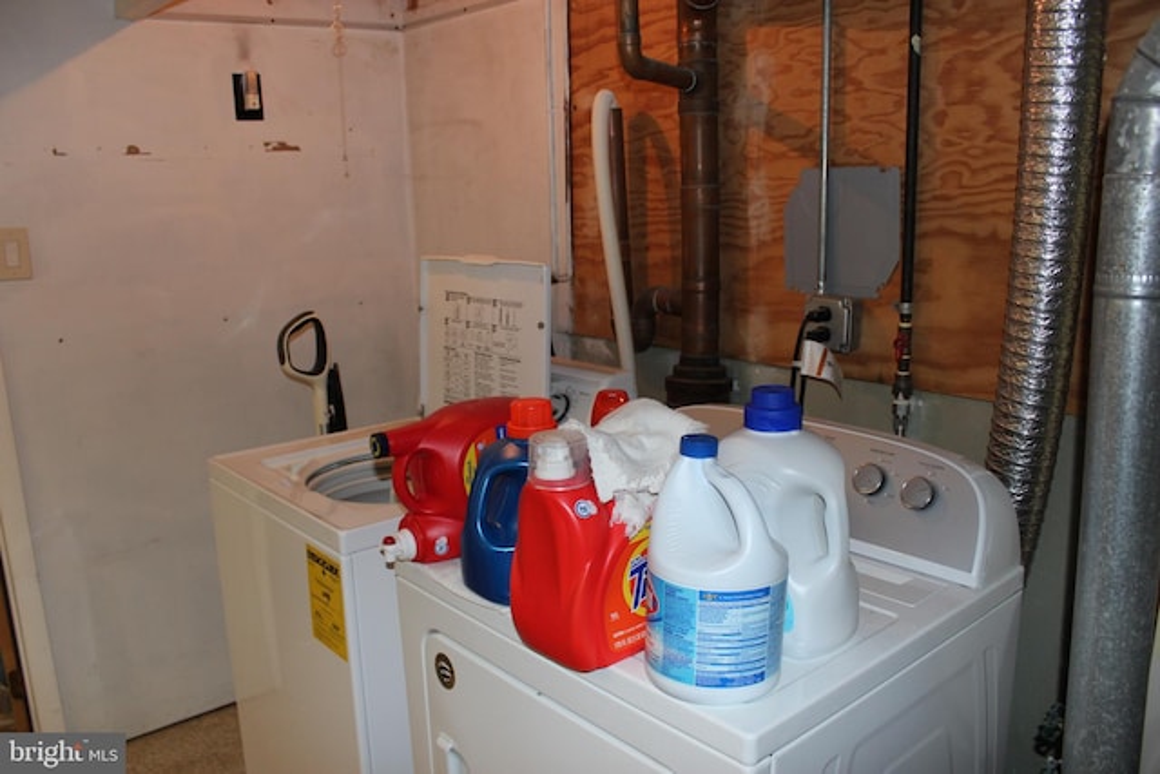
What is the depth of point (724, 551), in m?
0.954
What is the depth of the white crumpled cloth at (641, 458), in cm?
107.8
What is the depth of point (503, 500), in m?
1.219
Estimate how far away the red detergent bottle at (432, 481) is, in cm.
137.8
